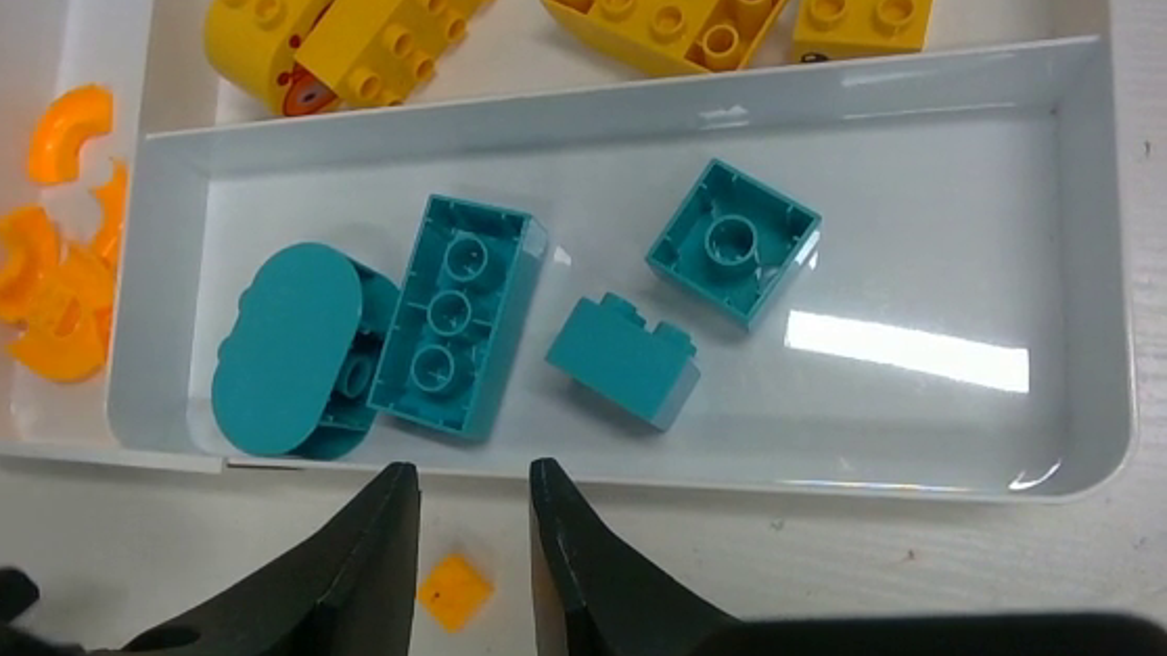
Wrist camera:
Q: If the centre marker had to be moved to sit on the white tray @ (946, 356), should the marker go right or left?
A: right
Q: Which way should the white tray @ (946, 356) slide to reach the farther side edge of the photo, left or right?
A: left
